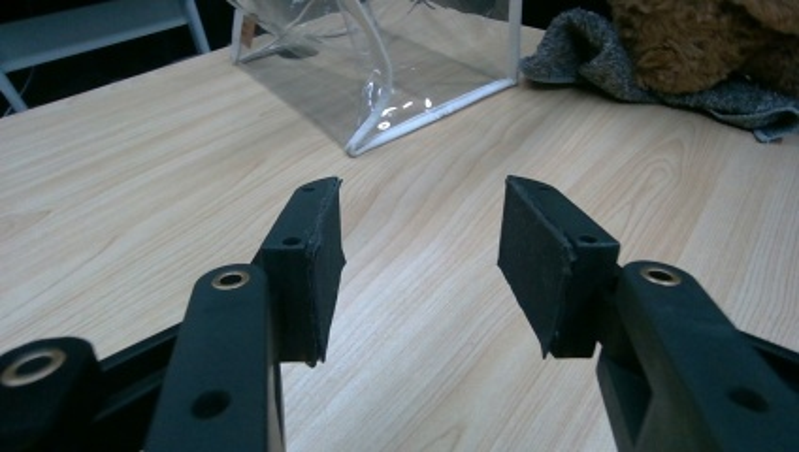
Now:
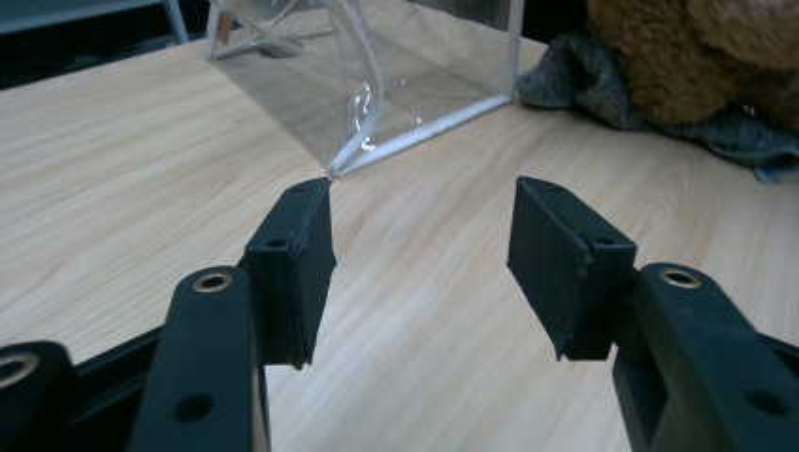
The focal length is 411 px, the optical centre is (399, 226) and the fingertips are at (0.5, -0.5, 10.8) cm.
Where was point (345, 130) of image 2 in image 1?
[361, 115]
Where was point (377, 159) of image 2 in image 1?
[391, 139]
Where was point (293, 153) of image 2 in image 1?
[313, 138]
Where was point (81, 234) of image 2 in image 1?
[133, 211]
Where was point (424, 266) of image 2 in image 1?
[435, 226]
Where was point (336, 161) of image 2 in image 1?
[352, 141]
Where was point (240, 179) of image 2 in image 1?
[267, 162]
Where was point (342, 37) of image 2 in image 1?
[356, 34]
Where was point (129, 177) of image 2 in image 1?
[170, 164]
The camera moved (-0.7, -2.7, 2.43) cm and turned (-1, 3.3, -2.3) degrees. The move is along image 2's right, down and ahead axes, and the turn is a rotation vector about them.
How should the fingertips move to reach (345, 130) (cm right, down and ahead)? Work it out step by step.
In image 1: (361, 115)
Lens distortion: small
Without the rotation = (361, 115) rotated by (1, -3.3, 2.3) degrees = (341, 105)
Shift in y = 105 - 130 = -25 px
Pixels from centre = 105 - 226 = -121 px
Depth = (focal length * move down - pixels from centre * move ahead) / shift = (411 * (-2.7) - (-121) * 2.43) / (-25) = (-1109.7 - (-294.03)) / (-25) = -815.67 / (-25) = 32.6 cm
Right of the camera = (x - centre x) * depth / focal length = (345 - 399) * 32.6 / 411 = -4.3 cm
Down from the camera = (y - centre y) * depth / focal length = (130 - 226) * 32.6 / 411 = -7.6 cm
From the fingertips = (right, down, depth) - fingertips = (-4.3, -7.6, 32.6) - (0.5, -0.5, 10.8) = (-4.8, -7.1, 21.8) cm
If I closed now, would that point be between the fingertips? no
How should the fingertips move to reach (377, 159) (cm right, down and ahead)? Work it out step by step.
In image 1: (391, 139)
Lens distortion: small
Without the rotation = (391, 139) rotated by (1, -3.3, 2.3) degrees = (371, 131)
Shift in y = 131 - 159 = -28 px
Pixels from centre = 131 - 226 = -95 px
Depth = (focal length * move down - pixels from centre * move ahead) / shift = (411 * (-2.7) - (-95) * 2.43) / (-28) = (-1109.7 - (-230.85)) / (-28) = -878.85 / (-28) = 31.4 cm
Right of the camera = (x - centre x) * depth / focal length = (377 - 399) * 31.4 / 411 = -1.7 cm
Down from the camera = (y - centre y) * depth / focal length = (159 - 226) * 31.4 / 411 = -5.1 cm
From the fingertips = (right, down, depth) - fingertips = (-1.7, -5.1, 31.4) - (0.5, -0.5, 10.8) = (-2.2, -4.6, 20.6) cm
If I closed now, would that point be between the fingertips? no
